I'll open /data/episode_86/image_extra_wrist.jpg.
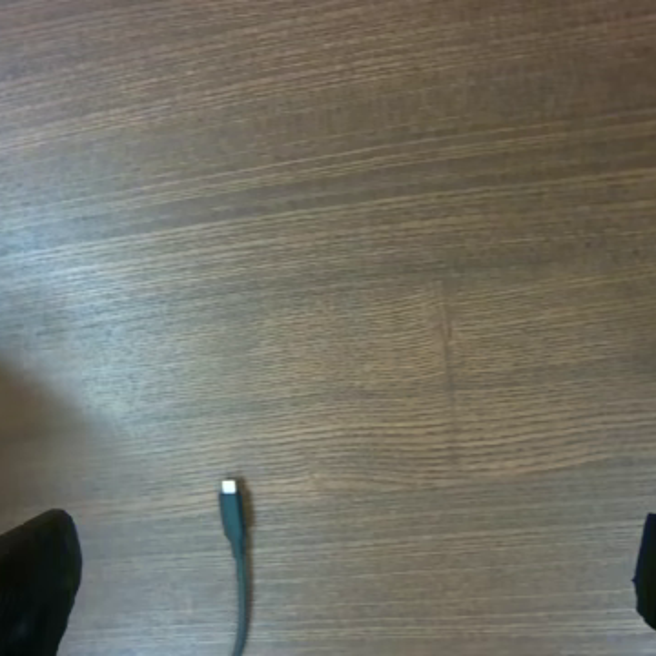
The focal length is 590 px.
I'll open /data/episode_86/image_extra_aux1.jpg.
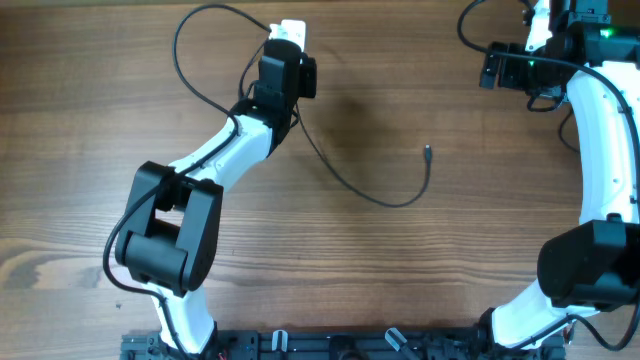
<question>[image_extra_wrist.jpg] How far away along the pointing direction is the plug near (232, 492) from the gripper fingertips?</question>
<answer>17.2 cm</answer>
